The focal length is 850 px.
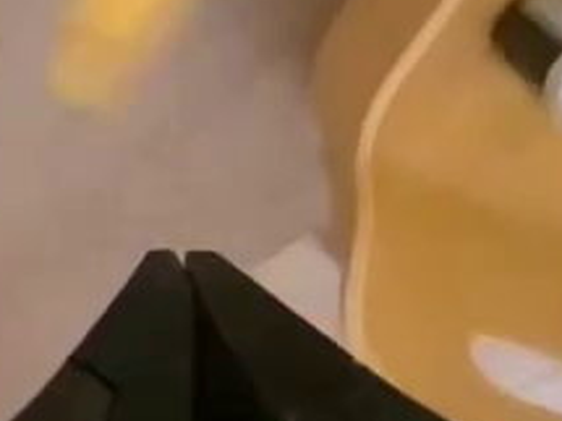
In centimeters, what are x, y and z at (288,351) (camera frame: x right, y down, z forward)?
(0.0, 1.3, 7.9)

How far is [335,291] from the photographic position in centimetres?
24.7

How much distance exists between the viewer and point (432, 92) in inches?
8.14

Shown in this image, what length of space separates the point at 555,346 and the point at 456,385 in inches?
1.39

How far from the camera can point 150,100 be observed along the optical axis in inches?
7.88

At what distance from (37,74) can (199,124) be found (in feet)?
0.136

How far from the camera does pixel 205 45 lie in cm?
19.5

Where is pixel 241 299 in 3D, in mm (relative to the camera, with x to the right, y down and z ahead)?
(-4, 9, 91)

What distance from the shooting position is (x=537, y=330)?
0.662ft

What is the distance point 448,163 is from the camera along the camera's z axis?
21.7 cm

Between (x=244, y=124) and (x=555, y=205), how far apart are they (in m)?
0.079

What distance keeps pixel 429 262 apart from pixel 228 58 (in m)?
0.063

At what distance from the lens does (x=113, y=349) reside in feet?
0.248

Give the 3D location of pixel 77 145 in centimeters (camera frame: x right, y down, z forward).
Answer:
(-4.9, -1.6, 20.3)

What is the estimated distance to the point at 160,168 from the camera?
0.694 ft

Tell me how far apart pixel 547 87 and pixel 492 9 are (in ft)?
0.079

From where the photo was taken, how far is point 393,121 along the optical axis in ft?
0.680
